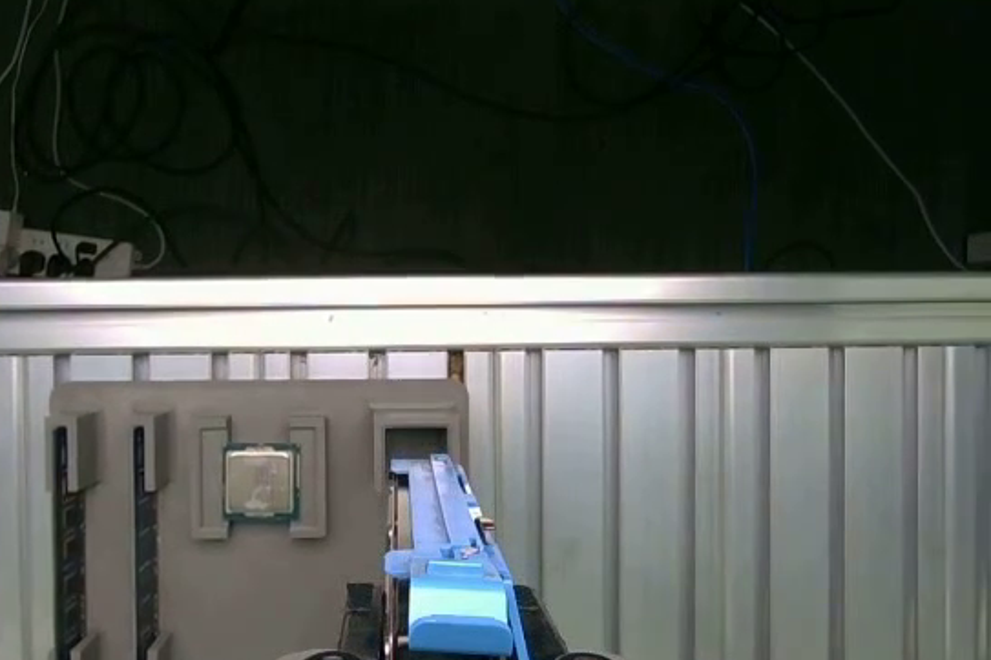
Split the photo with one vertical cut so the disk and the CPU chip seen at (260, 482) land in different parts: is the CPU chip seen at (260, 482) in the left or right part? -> left
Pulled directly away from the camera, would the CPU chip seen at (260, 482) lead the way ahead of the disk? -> yes
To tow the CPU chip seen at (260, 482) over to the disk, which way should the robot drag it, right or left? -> right
